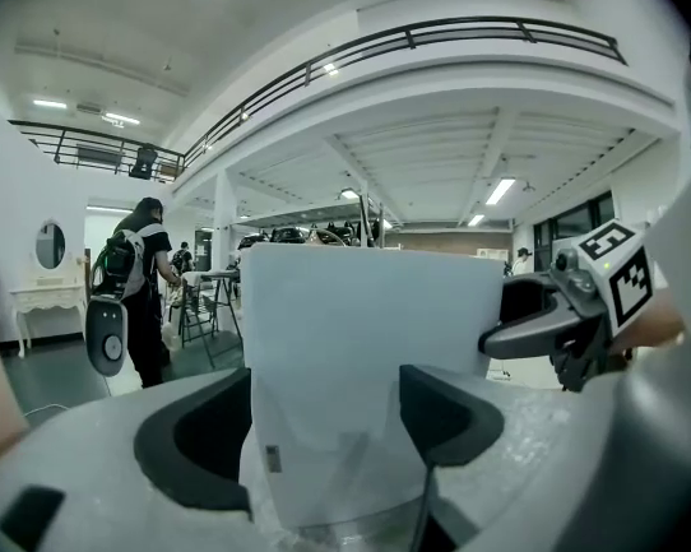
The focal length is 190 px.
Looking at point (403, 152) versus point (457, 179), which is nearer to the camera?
point (403, 152)

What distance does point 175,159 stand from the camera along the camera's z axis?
10.794 ft

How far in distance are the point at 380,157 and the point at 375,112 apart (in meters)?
1.270

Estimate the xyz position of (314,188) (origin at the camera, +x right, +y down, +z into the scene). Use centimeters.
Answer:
(-64.1, -187.5, 382.2)

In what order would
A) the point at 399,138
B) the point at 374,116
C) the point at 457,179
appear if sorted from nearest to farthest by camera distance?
the point at 374,116, the point at 399,138, the point at 457,179

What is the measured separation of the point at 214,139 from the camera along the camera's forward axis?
2.839 m

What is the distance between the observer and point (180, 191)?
300.6cm

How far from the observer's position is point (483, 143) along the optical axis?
1.961 metres

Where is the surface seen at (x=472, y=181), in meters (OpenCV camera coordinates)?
(2.433, -1.761, 3.121)

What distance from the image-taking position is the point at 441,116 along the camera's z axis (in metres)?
1.638

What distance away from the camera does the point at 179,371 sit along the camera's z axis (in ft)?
4.356

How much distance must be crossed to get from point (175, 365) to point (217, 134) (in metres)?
4.045

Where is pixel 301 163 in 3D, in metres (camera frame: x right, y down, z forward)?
(-0.686, -1.827, 2.793)

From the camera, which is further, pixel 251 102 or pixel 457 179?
pixel 457 179

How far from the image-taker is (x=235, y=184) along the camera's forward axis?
2.424 m

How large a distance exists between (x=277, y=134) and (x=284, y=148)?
0.680ft

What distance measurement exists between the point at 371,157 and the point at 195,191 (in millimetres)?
3300

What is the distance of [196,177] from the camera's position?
262.2 cm

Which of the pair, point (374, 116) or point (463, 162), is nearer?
point (374, 116)

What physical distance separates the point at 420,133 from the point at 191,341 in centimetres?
386.0

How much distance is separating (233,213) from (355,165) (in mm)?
1950

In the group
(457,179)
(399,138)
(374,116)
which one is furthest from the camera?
(457,179)

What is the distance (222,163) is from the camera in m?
2.236
